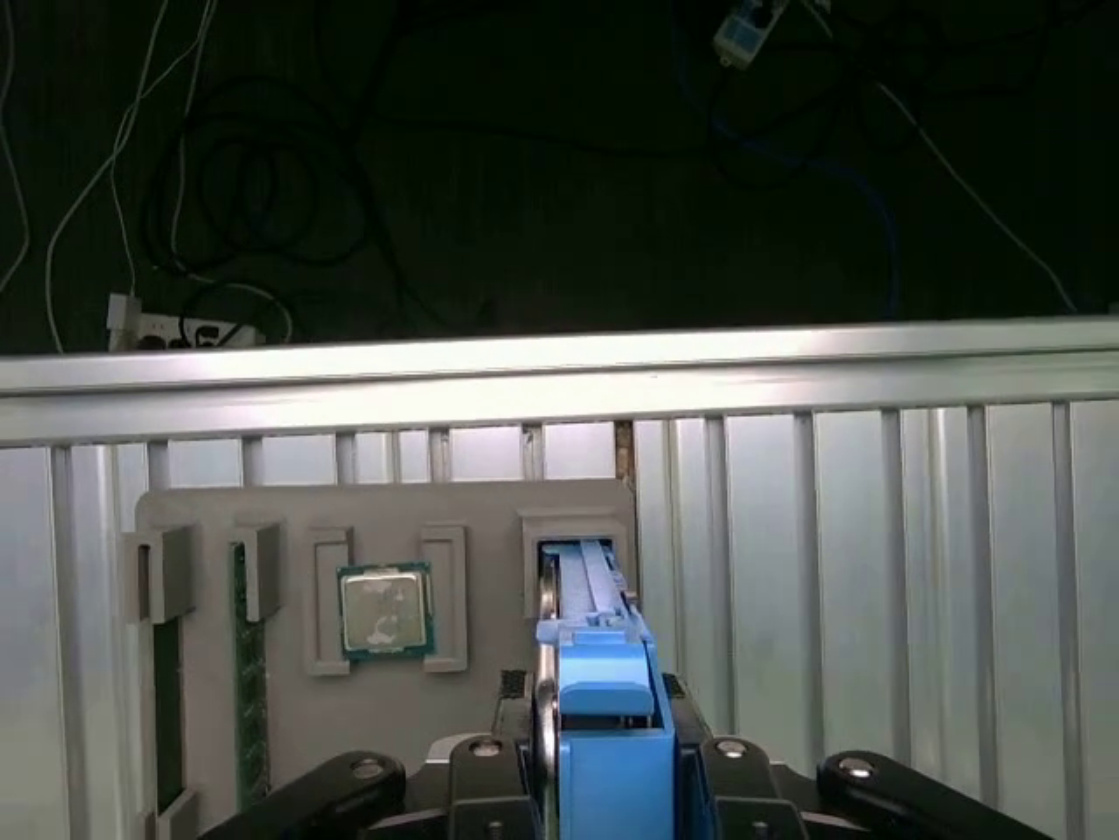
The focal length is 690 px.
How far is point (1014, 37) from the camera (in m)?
1.149
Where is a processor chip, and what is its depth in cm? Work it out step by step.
Pixel: (387, 604)
Endpoints: (383, 567), (388, 654)
Apparent size = sqrt((388 - 383)**2 + (654 - 567)**2) = 87 px
Actual size ~ 3.5 cm
Depth = focal length * actual size / apparent size = 690 * 3.5 / 87 = 27.8 cm
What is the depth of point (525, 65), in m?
1.111
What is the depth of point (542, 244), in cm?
112.1
